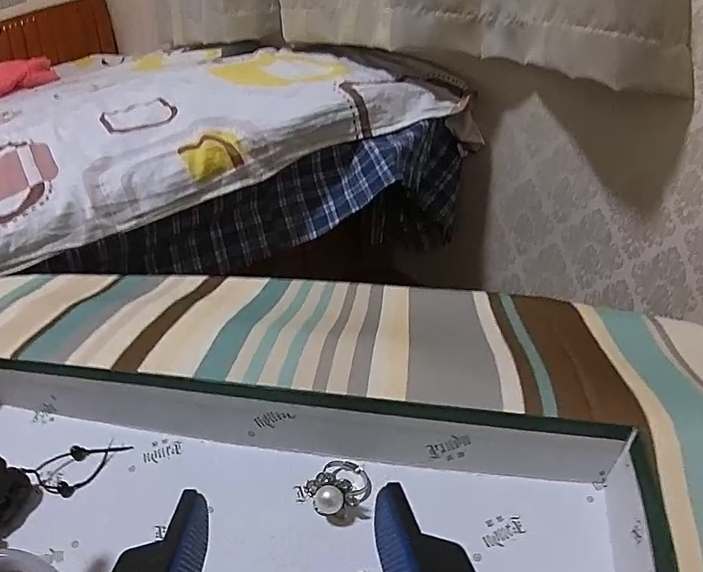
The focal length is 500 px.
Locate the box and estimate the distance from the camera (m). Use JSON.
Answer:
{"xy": [303, 403], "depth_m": 0.192}

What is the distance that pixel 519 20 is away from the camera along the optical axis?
0.657m

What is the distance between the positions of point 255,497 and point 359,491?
4.2cm

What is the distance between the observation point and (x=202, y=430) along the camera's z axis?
0.206m

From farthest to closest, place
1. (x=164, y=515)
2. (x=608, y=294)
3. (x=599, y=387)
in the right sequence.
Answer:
(x=608, y=294) → (x=599, y=387) → (x=164, y=515)

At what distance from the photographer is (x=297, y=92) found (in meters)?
0.734

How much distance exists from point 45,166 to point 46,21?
2074mm

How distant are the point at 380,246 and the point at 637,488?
941mm

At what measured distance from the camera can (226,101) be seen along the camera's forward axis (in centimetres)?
71.3

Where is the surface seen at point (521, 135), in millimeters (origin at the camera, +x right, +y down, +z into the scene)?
(285, -259, 783)

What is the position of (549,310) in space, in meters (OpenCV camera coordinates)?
(0.138, 0.012, 0.331)

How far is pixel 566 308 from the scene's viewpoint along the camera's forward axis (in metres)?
0.338

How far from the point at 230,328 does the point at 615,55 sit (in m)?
0.561

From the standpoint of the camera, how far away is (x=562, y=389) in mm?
232

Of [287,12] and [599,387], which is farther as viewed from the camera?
[287,12]

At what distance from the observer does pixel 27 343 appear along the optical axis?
26.9cm

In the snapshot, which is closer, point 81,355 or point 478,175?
point 81,355

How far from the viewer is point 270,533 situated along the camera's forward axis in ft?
0.560
